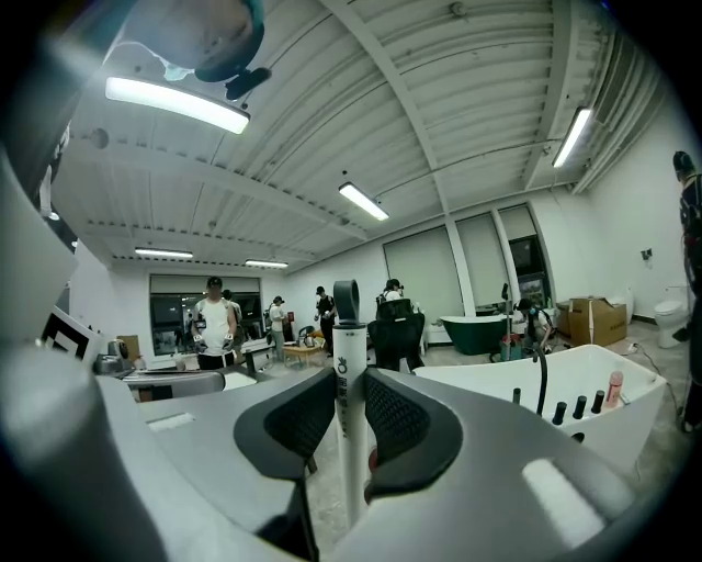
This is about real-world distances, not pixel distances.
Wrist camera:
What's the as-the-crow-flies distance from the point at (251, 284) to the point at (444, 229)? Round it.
About 5.6 m.
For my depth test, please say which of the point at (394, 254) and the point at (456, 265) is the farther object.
The point at (394, 254).
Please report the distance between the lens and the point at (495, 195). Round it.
About 2.3 m.
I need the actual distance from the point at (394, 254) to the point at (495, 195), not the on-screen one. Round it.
About 2.5 m.
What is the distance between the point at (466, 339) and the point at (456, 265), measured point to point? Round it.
About 1.5 m.
